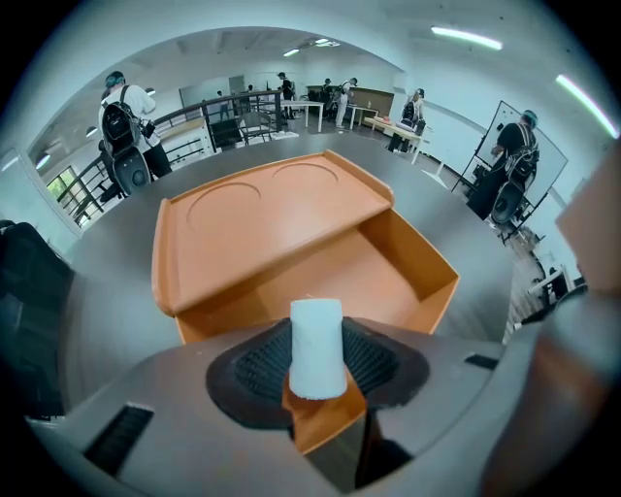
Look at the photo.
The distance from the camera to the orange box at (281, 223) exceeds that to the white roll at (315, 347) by 4 centimetres.
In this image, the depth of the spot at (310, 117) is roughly 399 centimetres.
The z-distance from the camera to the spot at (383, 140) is 315 centimetres.
